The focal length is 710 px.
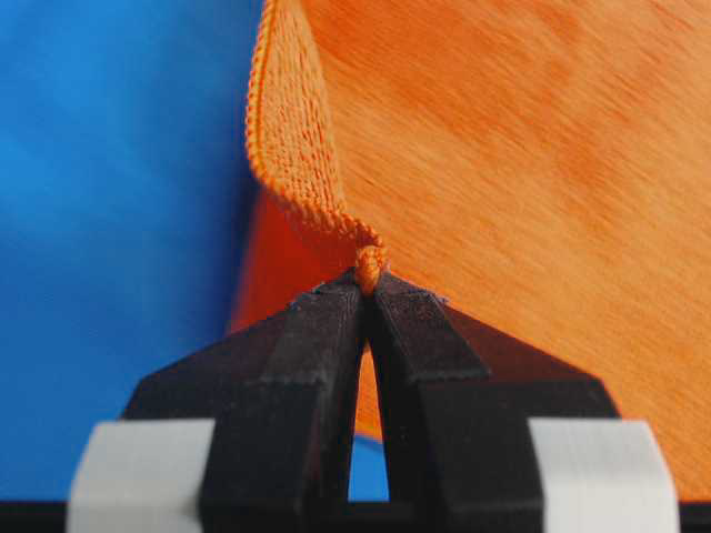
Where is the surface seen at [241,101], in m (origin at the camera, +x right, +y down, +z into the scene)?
(-0.031, -0.049, 0.216)

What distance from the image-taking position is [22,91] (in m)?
0.20

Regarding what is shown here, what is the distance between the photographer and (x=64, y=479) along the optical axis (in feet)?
0.62

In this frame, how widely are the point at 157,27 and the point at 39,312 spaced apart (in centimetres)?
9.3

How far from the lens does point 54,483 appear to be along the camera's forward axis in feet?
0.62

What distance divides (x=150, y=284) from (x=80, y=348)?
2.6 centimetres

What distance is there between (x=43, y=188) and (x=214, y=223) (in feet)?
0.16

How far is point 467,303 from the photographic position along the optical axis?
0.689 ft

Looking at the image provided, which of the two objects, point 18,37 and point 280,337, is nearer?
point 280,337

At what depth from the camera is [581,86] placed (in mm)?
227

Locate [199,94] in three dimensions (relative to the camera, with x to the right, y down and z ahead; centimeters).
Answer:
(-4.3, -5.1, 21.4)

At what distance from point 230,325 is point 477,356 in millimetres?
127

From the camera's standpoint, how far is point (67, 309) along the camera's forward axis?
197mm

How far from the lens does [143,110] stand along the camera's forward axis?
0.691 ft

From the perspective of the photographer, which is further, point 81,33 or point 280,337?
point 81,33

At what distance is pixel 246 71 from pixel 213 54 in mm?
11

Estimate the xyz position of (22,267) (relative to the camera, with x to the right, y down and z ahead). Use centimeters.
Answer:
(-8.9, 0.1, 19.7)

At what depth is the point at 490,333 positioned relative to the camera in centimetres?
9.8

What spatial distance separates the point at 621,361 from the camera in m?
0.22
